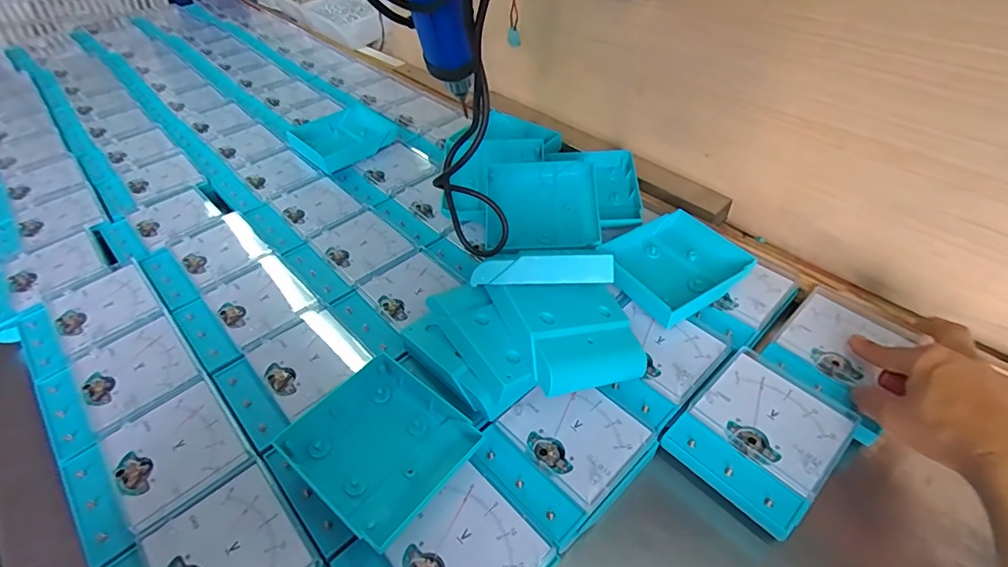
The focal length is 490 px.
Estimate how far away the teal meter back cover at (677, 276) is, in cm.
47.7
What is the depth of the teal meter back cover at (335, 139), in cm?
67.3
